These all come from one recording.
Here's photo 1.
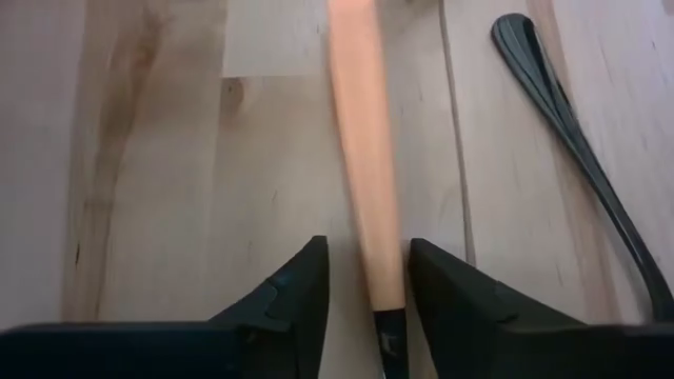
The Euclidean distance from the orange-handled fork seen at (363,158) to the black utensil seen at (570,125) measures 77 millimetres.
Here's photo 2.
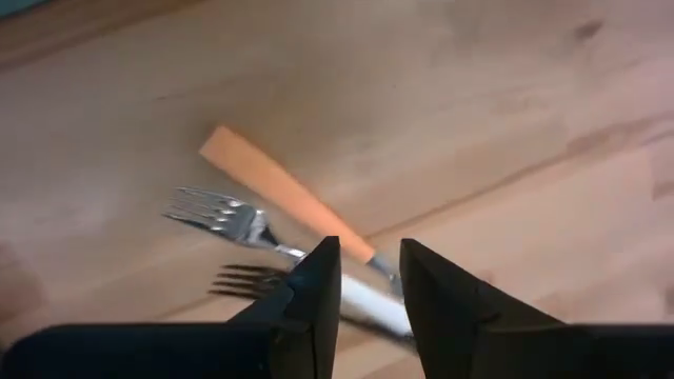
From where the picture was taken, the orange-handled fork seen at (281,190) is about 181 millimetres away.
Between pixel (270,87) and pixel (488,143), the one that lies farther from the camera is pixel (488,143).
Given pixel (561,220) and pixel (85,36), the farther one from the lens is pixel (561,220).
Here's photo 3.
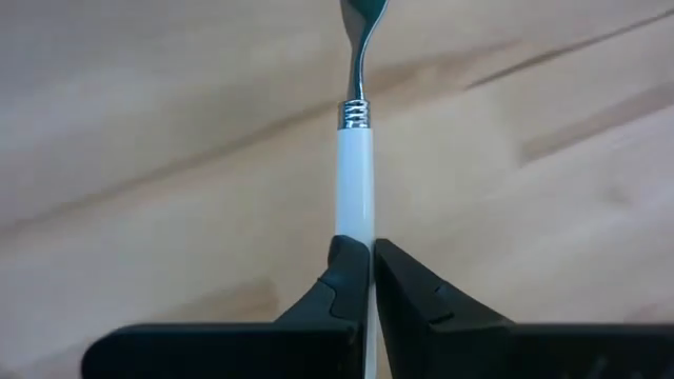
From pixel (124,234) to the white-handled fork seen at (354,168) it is 104 millimetres.
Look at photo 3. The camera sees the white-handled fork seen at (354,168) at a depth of 106 millimetres.
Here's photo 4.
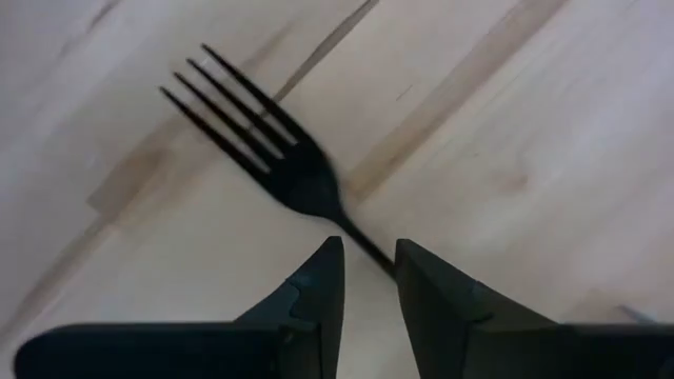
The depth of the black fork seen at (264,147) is 112 millimetres.
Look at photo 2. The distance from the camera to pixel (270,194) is 180 millimetres.
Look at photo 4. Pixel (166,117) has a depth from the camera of 108 millimetres.
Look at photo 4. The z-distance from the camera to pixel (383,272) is 121 millimetres.
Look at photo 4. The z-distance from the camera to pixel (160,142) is 109 millimetres.
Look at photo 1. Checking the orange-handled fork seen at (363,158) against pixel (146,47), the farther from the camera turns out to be pixel (146,47).
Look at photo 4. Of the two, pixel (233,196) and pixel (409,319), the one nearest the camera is pixel (409,319).
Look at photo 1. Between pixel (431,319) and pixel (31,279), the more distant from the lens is pixel (31,279).
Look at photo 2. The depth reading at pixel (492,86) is 192 millimetres.
